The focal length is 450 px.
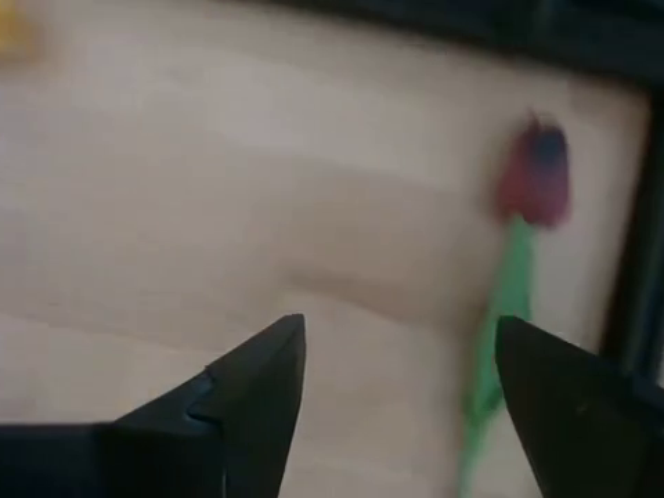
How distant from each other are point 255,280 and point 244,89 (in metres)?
0.087

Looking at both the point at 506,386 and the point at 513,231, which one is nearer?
the point at 506,386

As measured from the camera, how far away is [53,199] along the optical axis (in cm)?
20.7

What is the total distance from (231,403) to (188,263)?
155mm

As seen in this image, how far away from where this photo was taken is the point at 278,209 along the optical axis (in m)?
0.207

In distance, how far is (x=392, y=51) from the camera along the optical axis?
20.3 cm

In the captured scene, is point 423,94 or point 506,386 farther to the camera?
point 423,94

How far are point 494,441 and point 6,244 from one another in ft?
0.808

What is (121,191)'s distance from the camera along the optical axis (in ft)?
0.677

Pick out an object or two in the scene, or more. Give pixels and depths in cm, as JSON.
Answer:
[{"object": "thin green stem", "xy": [512, 293], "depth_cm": 20.6}]

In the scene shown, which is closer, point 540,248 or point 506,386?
point 506,386

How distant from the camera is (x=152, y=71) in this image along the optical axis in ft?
0.668

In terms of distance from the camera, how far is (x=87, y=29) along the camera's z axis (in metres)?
0.203

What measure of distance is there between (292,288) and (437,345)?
0.244 feet

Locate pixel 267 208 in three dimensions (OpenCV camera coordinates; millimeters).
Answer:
(-29, -19, 207)

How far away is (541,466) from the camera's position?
0.265 feet

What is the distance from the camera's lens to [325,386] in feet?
0.694

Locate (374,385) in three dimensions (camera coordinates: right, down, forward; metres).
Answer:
(0.021, 0.065, 0.212)
